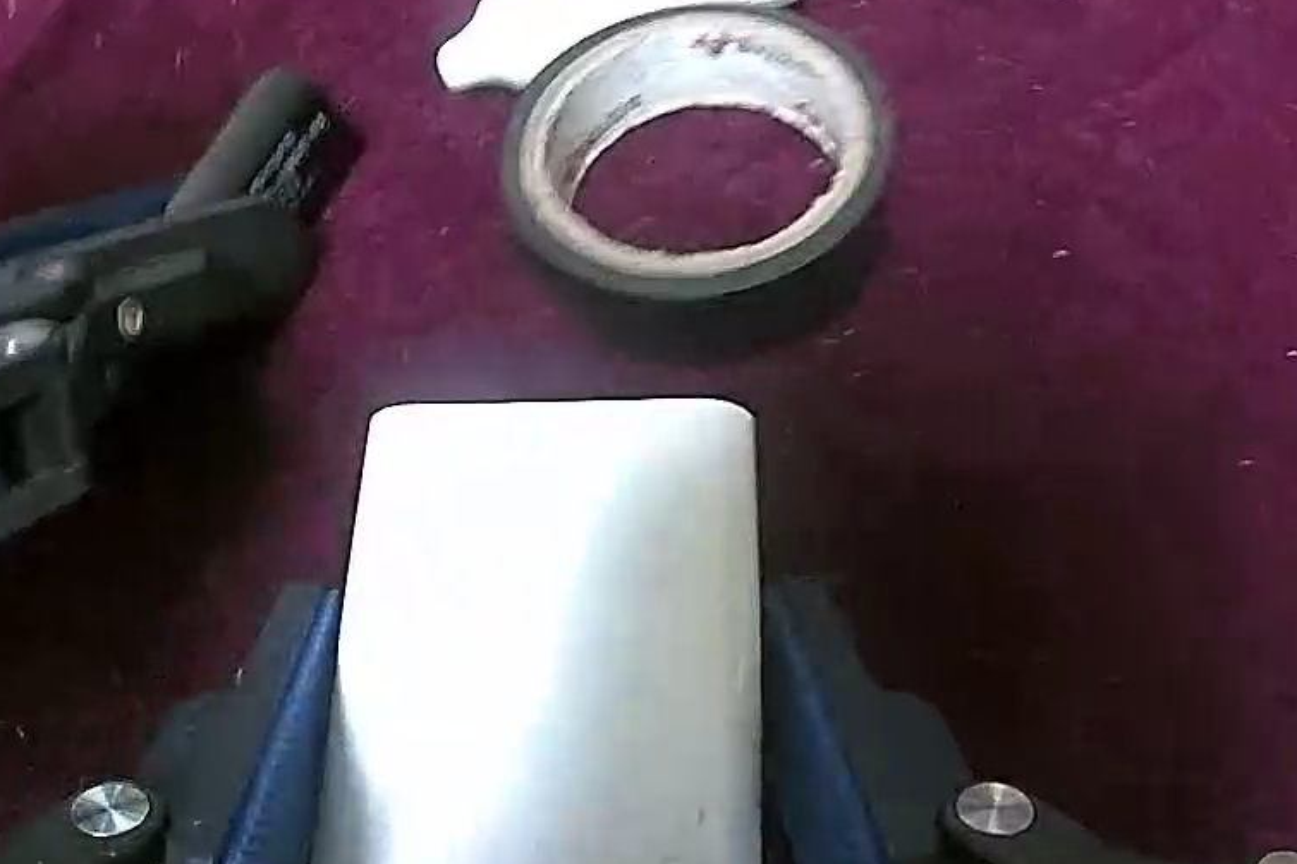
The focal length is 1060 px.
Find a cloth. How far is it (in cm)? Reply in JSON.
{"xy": [1280, 432], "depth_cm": 12.0}
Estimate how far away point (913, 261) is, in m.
0.149
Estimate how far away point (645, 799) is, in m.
0.095
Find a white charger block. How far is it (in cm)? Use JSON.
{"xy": [545, 720], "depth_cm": 10.1}
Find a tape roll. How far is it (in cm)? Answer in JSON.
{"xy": [784, 67], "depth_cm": 15.9}
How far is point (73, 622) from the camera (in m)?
0.153
